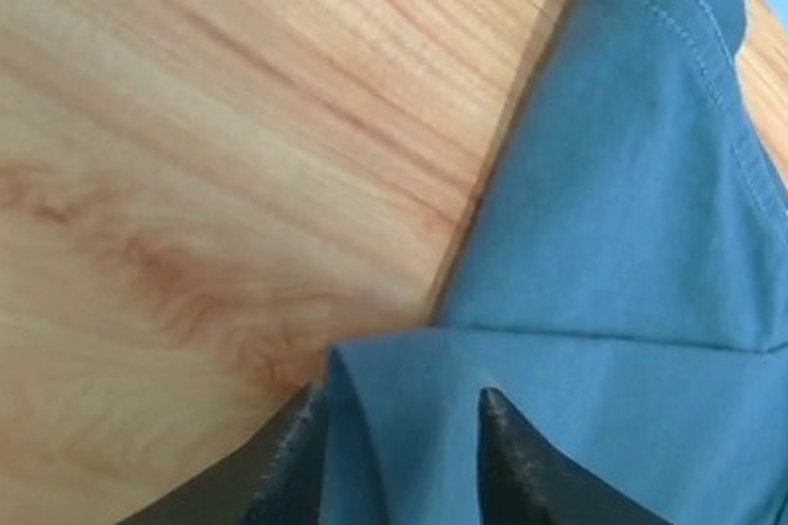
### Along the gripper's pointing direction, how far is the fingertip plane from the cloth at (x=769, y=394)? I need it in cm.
5.2

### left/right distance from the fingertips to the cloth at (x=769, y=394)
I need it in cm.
right by 11.4

